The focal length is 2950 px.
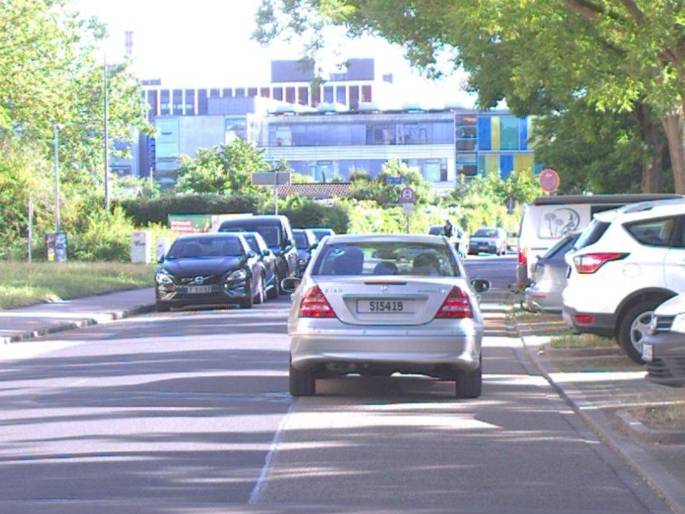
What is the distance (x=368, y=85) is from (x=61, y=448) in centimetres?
3529

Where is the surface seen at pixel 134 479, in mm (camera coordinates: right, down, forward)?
(-1337, 1427, 18965)

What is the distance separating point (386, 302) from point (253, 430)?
1794 mm

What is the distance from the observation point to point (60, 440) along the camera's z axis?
22.4m

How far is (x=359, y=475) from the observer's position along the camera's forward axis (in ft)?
62.7

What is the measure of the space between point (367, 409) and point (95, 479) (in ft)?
23.4

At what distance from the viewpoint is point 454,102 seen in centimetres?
4937

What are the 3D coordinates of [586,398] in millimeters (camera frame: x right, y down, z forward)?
(2306, 1326, 27852)

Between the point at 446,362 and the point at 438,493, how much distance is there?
6.47 metres

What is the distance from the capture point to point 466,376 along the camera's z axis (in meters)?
24.5

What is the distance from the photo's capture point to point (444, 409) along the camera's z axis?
85.0 feet

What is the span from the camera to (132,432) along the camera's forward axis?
912 inches

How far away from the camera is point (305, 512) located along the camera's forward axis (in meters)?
16.6

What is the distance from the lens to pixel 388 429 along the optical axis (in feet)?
77.3

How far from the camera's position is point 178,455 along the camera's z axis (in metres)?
20.6

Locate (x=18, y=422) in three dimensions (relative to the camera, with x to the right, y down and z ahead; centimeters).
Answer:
(-270, 137, 2458)
